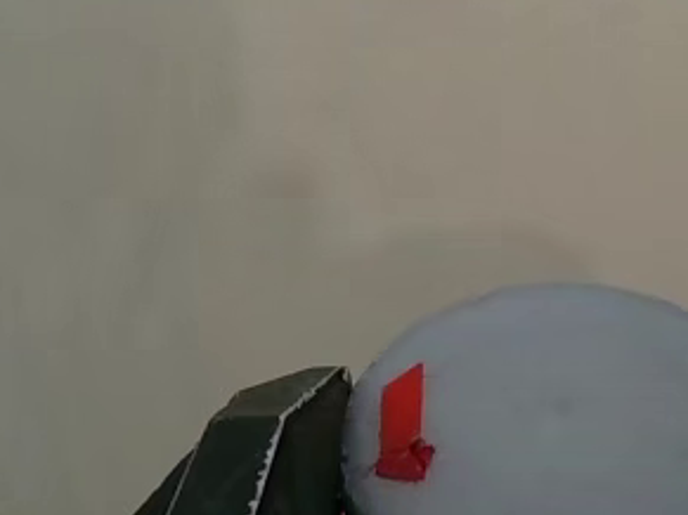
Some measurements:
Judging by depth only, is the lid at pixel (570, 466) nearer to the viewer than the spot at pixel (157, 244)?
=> Yes
